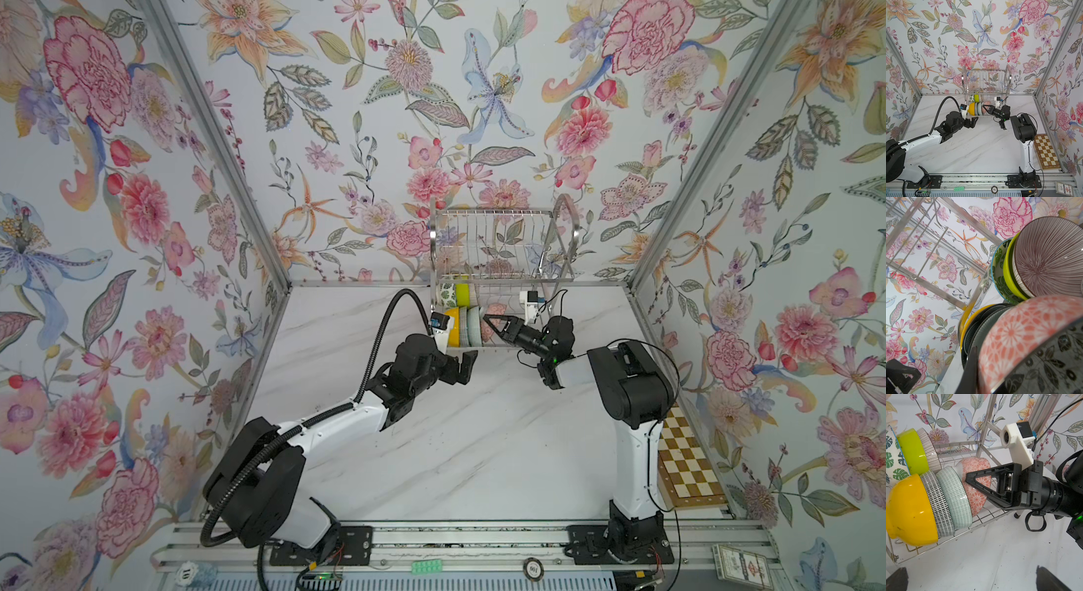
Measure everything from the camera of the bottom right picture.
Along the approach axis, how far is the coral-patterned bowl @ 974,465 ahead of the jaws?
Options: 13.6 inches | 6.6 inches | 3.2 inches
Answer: 6.6 inches
